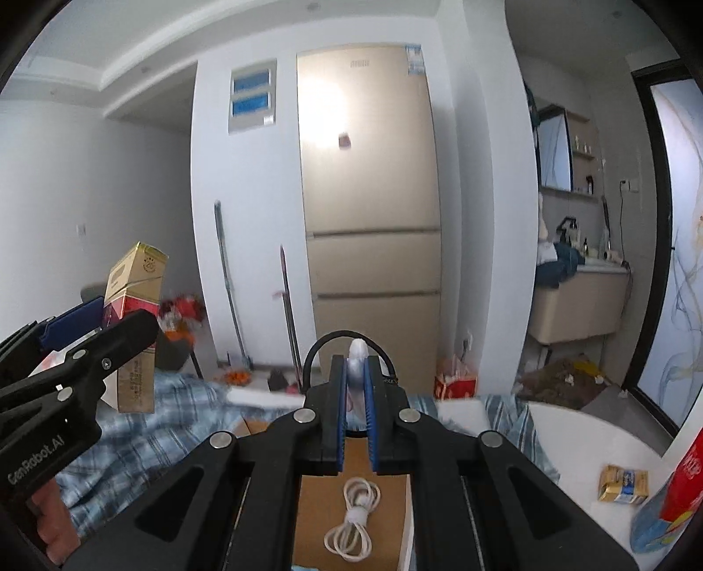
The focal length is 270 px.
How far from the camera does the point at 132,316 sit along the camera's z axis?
0.310ft

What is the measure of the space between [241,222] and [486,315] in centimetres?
147.4

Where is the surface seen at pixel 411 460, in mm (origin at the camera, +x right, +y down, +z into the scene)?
(17, 48, 65)

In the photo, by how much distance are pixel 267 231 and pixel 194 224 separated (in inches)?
22.30

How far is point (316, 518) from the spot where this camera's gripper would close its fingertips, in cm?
23.5

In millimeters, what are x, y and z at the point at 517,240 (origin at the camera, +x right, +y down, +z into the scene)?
(733, -231, 1010)

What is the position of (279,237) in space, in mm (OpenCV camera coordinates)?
(-422, -332, 1550)

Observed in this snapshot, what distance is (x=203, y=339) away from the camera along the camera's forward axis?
90.98 inches

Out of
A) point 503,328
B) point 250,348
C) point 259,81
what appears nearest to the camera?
point 503,328

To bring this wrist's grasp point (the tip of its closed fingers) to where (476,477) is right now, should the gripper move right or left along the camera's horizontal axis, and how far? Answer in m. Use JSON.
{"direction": "right", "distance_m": 0.035}

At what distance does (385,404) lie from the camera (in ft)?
0.28

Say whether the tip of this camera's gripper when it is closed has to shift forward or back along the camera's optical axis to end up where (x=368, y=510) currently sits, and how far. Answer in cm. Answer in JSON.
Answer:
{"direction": "forward", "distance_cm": 9.5}

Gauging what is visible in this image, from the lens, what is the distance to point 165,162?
8.075ft

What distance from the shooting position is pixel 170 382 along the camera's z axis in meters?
0.40

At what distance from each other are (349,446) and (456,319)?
4.798 feet

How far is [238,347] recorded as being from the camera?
179.8cm

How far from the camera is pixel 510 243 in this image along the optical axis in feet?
3.34

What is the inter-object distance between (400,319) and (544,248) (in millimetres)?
778

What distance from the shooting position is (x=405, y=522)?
0.676 feet

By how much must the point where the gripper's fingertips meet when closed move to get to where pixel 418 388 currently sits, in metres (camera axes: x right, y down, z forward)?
(0.317, 0.408, 1.048)

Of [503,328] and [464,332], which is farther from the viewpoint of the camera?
[464,332]

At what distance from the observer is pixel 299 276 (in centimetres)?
160.8

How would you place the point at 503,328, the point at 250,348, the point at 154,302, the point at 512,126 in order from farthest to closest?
the point at 250,348 → the point at 503,328 → the point at 512,126 → the point at 154,302

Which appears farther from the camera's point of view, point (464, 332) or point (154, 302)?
point (464, 332)

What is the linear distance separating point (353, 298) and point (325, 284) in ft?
0.40

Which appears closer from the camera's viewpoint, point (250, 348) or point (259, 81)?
point (259, 81)

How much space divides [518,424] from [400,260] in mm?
785
